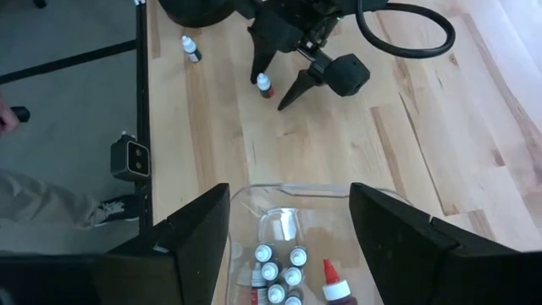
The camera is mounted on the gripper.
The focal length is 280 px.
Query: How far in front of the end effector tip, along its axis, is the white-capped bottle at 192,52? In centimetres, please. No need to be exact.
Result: 35 cm
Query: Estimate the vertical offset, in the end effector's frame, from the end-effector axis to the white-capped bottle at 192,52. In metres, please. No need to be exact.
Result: 0.05 m up
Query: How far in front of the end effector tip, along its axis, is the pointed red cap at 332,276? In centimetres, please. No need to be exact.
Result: 13 cm
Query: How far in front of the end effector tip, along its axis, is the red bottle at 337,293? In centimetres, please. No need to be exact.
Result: 12 cm
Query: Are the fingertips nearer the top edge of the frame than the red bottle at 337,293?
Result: yes
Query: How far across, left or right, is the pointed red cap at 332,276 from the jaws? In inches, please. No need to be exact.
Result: 2 in right
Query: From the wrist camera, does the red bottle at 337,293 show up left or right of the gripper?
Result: right
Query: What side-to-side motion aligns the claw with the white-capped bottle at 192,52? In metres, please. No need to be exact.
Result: 0.13 m left
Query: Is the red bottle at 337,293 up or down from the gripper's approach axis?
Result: down
